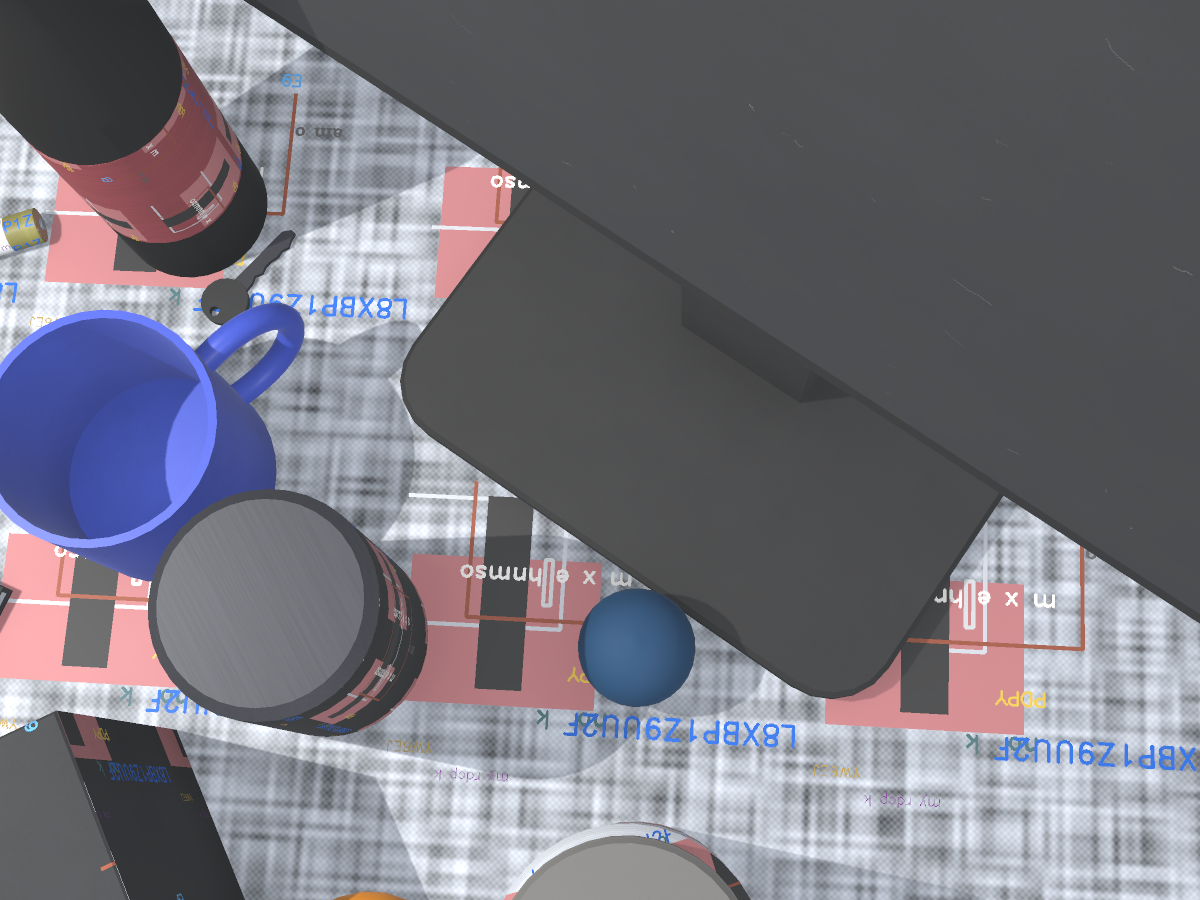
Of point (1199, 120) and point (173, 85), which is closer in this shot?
point (1199, 120)

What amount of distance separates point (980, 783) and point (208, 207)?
35.6 centimetres

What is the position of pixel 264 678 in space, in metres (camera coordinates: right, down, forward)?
(-0.104, 0.071, 0.496)

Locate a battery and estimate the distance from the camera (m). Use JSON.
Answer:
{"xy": [22, 231], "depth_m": 0.637}

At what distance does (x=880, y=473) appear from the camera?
603 mm

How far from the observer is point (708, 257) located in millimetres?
491

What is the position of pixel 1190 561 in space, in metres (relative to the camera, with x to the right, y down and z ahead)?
(0.169, 0.032, 0.458)

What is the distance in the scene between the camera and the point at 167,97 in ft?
1.728

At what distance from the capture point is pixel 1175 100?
265mm

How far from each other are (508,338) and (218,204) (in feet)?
0.394

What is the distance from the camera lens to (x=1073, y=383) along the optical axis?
397 millimetres

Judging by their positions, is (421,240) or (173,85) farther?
(421,240)

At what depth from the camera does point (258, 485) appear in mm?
601

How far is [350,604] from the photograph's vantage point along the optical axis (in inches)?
19.69

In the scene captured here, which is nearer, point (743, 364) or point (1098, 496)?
point (1098, 496)

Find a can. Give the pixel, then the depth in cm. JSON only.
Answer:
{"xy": [286, 616], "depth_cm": 50.0}

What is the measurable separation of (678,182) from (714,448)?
0.177 meters

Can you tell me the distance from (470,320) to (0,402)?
6.90 inches

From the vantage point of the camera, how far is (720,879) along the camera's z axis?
0.466 metres
